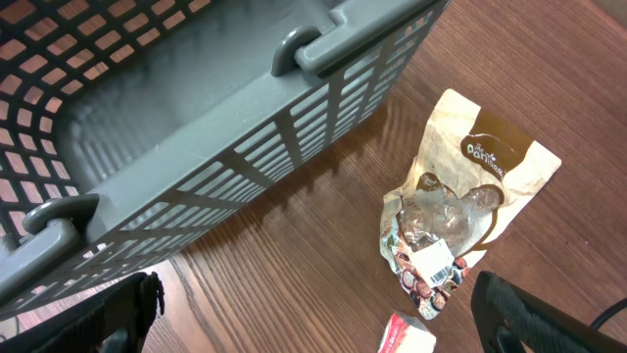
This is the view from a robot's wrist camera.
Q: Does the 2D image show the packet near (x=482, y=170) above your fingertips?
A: yes
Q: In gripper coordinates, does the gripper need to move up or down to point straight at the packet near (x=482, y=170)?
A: down
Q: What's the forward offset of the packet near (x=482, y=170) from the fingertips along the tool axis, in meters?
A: 0.23
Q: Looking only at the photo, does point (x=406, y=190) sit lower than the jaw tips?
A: no
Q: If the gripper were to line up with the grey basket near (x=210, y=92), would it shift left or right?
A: left
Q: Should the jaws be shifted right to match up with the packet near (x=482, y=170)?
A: yes
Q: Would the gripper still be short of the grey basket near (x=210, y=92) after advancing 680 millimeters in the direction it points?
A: no
